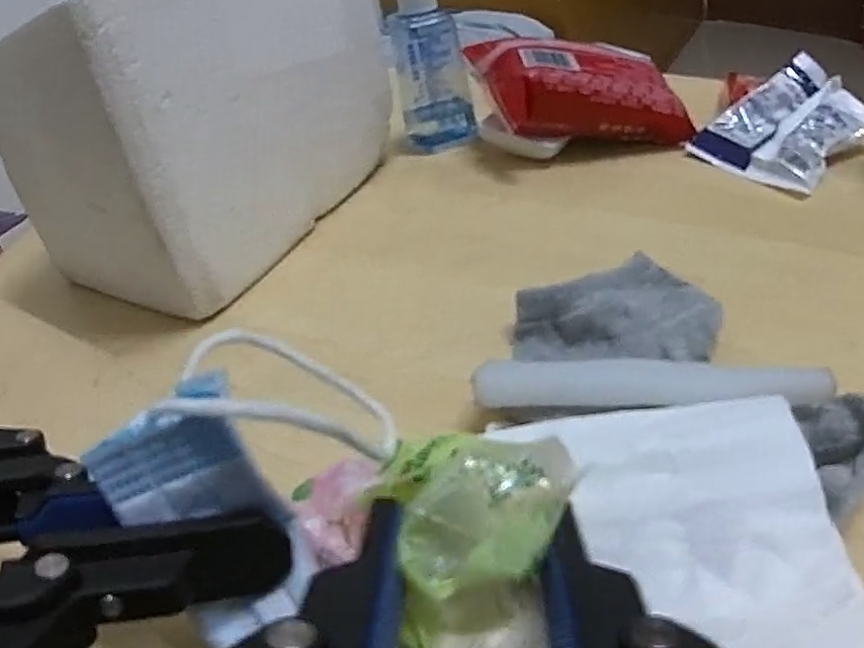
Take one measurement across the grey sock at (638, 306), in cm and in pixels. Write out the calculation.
Actual span ≈ 7.3 cm
Edge pixels: (516, 305), (721, 307)
Apparent span = √((721 - 516)² + (307 - 305)²) = 205 px
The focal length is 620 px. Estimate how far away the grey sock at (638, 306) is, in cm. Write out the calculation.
Distance from the camera = focal length · actual span / apparent span = 620 · 7.3 / 205 = 22.1 cm
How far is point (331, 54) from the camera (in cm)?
29.0
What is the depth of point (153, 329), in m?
0.275
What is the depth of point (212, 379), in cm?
11.5
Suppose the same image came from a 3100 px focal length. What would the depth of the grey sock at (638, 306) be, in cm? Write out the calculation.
Distance from the camera = focal length · actual span / apparent span = 3100 · 7.3 / 205 = 110.4 cm
